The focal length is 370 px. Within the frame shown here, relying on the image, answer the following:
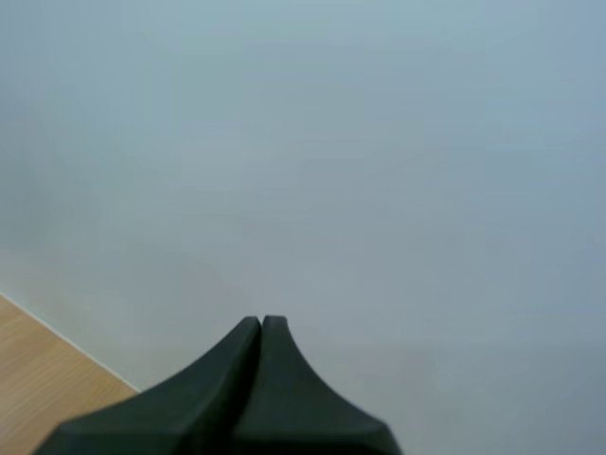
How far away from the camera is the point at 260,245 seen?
0.849 ft

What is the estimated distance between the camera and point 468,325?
0.690ft

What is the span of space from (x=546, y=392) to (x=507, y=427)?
0.04m

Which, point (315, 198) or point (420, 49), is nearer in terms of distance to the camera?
point (420, 49)

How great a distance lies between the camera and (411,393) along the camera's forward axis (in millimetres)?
255

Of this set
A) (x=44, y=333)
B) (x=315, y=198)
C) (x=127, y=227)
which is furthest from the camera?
(x=44, y=333)

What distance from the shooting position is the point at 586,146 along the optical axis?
0.499 ft

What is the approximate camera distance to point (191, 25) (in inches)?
8.12

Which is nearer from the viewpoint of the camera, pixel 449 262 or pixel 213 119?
pixel 449 262

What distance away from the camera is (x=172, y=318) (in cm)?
36.2

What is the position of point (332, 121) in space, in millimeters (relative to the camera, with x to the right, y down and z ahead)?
(15, -58, 194)

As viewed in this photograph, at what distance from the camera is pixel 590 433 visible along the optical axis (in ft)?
0.67

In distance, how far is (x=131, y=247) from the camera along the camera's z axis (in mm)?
340

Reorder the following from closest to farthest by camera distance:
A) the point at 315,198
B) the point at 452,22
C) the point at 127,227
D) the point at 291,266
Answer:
the point at 452,22, the point at 315,198, the point at 291,266, the point at 127,227

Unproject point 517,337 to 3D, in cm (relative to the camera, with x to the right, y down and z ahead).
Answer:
(11.6, 5.8, 19.9)

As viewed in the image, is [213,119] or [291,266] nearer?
[213,119]

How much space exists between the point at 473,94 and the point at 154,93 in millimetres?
193

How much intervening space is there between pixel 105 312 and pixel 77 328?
0.11 meters

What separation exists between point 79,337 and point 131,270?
0.24m

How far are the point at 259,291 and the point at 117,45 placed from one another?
0.19 metres

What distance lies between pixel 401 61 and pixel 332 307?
158 mm

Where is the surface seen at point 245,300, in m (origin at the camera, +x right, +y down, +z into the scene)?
(-0.048, 0.055, 0.295)

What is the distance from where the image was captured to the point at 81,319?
1.564ft
